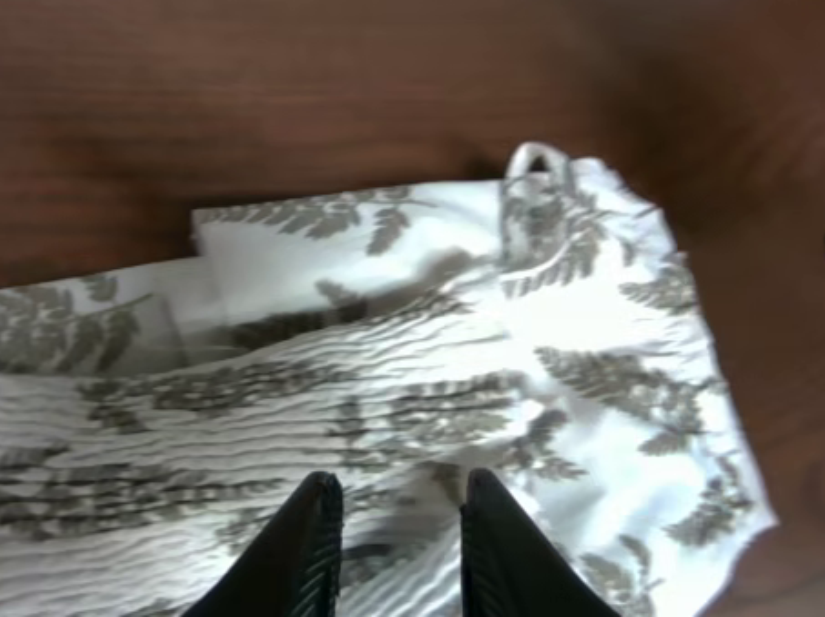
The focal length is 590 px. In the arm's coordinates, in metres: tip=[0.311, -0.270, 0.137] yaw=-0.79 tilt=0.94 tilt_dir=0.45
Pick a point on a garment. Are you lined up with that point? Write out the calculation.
Garment: at (412, 333)
Spot straight below the gripper: (245, 522)
Error right in the image ≈ 0.053 m
Error up in the image ≈ 0.068 m
Image right, in the arm's axes = (cos(yaw), sin(yaw)) = (cos(-0.79), sin(-0.79)) = (0.704, -0.710)
Image up, in the arm's axes = (-sin(yaw), cos(yaw)) = (0.710, 0.704)
Move = error right * image right + error up * image up = 0.053 * (0.704, -0.710) + 0.068 * (0.710, 0.704) = (0.086, 0.010) m
New position = tip + move = (0.311, -0.270) + (0.086, 0.010) = (0.397, -0.260) m
Length of the move = sqrt(0.086^2 + 0.010^2) = 0.087 m
Lined up (within 0.02 m)? 0.087 >= 0.02, so no
